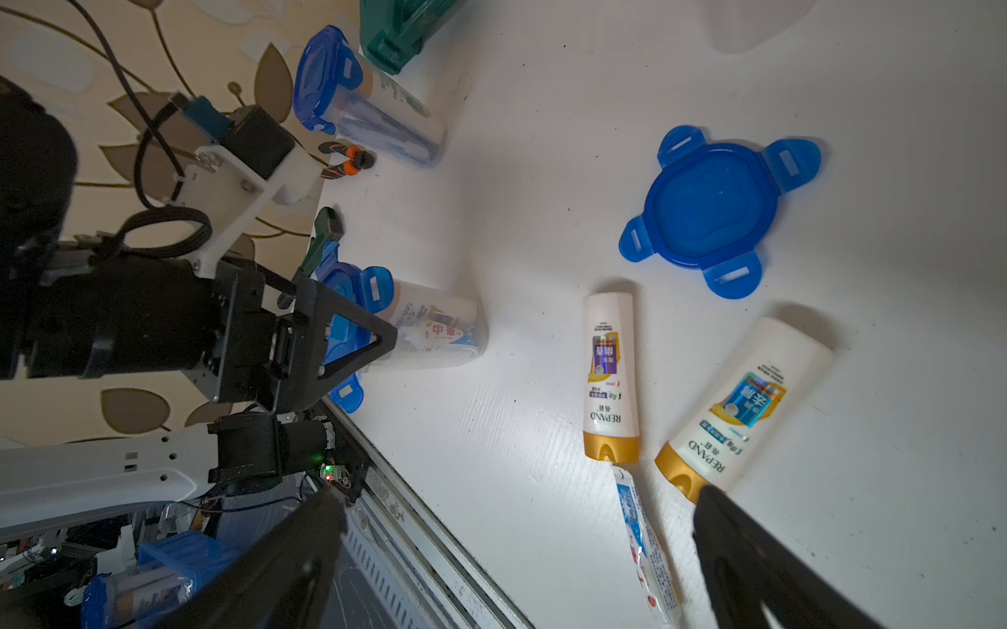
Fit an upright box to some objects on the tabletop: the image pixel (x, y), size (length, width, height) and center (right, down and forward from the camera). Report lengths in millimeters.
toothpaste tube: [653, 572], [94, 19, 16], [100, 151, 252] mm

